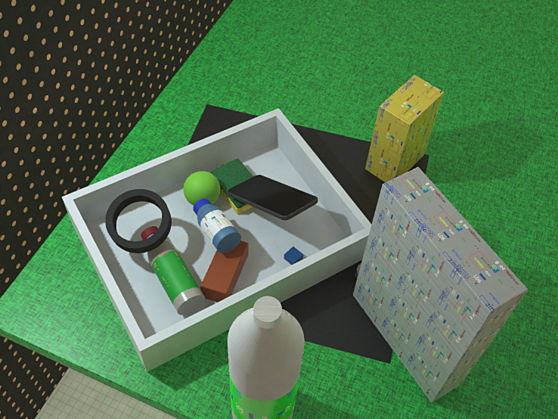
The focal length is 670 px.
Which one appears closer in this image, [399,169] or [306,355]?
[306,355]

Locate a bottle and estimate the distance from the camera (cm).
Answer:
(174, 276), 101.8 cm

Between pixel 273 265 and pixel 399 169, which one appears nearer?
pixel 273 265

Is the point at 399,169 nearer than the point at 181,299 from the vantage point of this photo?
No

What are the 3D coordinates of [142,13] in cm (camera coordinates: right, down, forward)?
(-31.3, -45.0, 153.7)

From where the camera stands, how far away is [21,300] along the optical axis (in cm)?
104.1

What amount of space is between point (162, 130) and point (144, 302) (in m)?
0.360

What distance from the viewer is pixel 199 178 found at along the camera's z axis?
1.108 m

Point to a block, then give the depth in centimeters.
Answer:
(293, 256), 108.4 centimeters

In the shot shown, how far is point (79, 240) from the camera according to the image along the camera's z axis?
1.107 m

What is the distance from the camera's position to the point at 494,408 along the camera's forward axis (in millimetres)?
969

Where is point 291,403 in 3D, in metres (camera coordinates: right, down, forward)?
(0.016, 0.250, 0.867)

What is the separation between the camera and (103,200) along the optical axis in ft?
3.623

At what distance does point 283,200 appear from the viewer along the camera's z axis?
41.71 inches

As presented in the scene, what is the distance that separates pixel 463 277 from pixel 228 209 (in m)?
0.498

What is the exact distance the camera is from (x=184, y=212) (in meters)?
1.143

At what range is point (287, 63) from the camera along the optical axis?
1.368 metres

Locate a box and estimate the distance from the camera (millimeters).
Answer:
(432,283), 820 millimeters

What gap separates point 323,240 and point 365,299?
13.9 cm

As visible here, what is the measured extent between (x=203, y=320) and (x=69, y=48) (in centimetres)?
67.4
